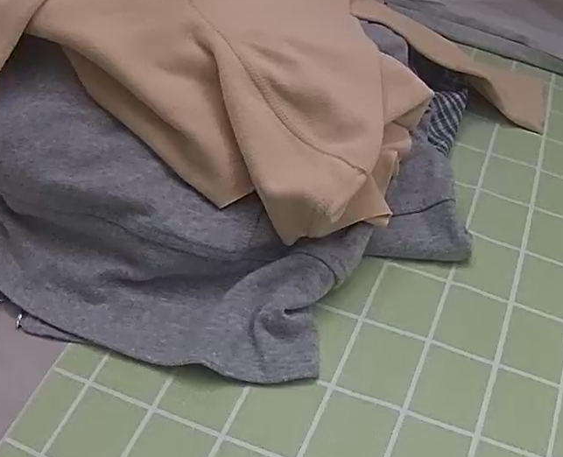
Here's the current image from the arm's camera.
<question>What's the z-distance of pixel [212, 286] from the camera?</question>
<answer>Measured from the camera, pixel [212, 286] is 13.8 inches away.</answer>
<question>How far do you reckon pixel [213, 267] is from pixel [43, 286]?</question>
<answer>The segment joining pixel [213, 267] and pixel [43, 286] has a length of 3.9 inches.</answer>
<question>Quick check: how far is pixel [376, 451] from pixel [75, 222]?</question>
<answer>A straight line from pixel [376, 451] to pixel [75, 222] would be 8.0 inches long.</answer>
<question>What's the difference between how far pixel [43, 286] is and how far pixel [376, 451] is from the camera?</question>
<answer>The depth of pixel [43, 286] minus the depth of pixel [376, 451] comes out to 2.5 inches.</answer>
